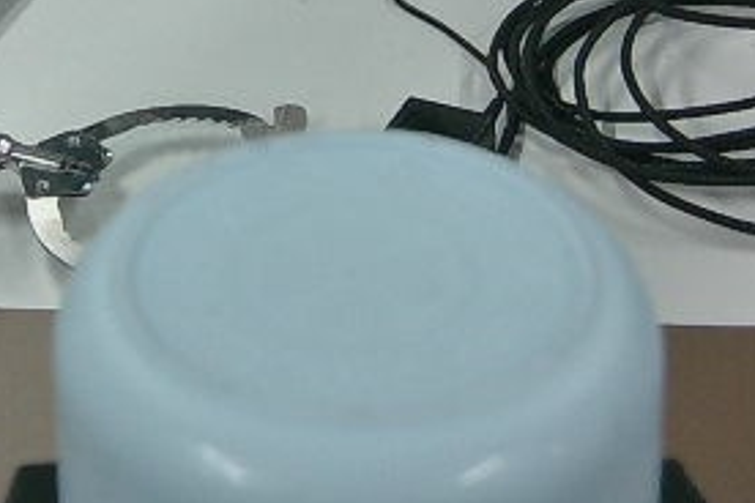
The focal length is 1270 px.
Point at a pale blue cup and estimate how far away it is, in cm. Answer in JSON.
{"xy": [356, 425], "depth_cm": 10.3}
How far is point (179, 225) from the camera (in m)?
0.12
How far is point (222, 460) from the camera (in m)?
0.10
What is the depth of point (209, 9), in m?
0.76
